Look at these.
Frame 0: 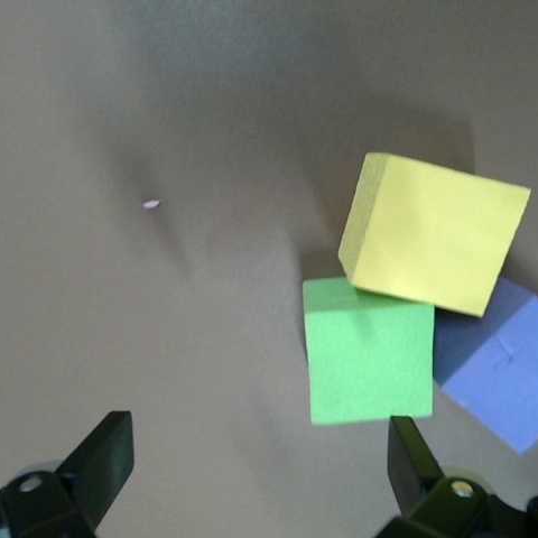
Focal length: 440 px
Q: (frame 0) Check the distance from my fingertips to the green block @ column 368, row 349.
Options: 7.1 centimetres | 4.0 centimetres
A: 7.1 centimetres
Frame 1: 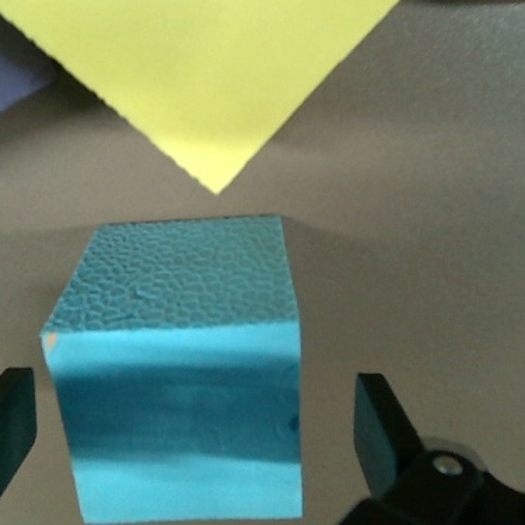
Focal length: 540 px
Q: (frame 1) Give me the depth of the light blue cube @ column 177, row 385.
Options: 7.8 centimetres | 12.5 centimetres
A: 12.5 centimetres
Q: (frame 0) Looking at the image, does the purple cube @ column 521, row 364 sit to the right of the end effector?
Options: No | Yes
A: Yes
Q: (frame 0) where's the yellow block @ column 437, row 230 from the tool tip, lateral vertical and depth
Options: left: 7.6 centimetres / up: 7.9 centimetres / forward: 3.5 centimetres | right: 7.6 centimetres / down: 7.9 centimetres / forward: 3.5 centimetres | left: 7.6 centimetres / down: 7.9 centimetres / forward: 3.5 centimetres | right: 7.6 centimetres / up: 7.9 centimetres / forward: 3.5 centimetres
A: right: 7.6 centimetres / up: 7.9 centimetres / forward: 3.5 centimetres
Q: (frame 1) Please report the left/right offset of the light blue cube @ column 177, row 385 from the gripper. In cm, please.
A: Left: 0.2 centimetres
